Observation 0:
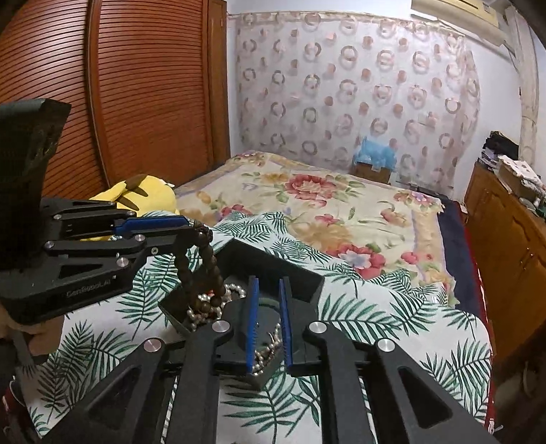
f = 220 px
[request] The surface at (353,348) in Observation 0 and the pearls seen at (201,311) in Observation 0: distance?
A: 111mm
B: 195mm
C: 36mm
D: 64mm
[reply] B
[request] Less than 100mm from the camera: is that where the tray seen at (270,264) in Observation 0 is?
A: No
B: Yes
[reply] A
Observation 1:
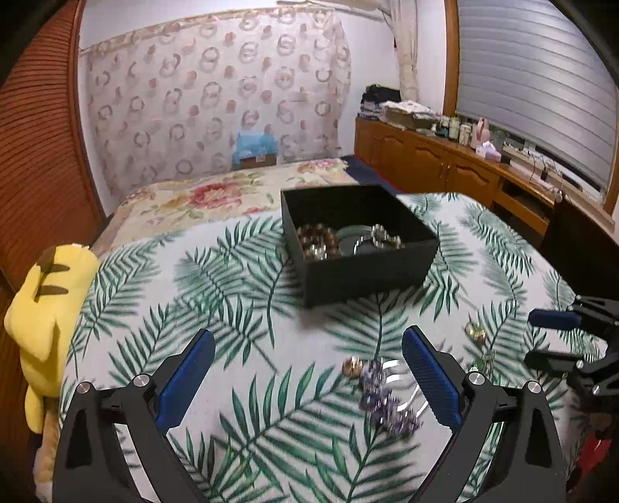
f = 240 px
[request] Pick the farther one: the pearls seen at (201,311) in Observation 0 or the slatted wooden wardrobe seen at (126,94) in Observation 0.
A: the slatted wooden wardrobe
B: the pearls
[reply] A
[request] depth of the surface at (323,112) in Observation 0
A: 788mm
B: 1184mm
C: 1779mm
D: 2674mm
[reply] C
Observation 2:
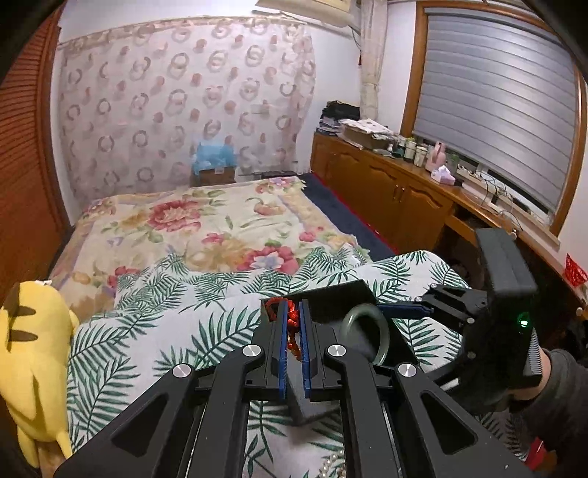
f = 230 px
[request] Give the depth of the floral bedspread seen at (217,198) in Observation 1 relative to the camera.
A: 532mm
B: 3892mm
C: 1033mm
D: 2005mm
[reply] C
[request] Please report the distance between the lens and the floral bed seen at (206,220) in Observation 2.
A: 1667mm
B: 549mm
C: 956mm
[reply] C
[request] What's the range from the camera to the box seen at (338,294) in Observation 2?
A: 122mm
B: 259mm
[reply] B
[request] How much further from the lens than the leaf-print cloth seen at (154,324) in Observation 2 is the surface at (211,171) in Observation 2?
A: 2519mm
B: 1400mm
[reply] B
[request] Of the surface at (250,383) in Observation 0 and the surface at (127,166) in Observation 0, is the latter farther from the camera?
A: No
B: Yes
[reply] B
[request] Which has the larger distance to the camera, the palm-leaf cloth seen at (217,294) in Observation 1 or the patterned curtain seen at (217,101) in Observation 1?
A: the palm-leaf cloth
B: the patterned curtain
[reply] B
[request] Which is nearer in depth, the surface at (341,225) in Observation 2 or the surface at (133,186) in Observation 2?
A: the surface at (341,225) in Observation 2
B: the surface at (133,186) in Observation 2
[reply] A
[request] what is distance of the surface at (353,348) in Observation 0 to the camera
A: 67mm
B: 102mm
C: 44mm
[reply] A
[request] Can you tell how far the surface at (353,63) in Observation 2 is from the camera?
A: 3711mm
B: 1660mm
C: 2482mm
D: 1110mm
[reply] B
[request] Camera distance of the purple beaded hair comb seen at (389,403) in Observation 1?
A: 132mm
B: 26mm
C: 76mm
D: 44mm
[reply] A
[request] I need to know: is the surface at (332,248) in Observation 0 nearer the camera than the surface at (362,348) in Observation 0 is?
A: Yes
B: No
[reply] B
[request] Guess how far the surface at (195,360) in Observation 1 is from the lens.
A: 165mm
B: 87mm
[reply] B
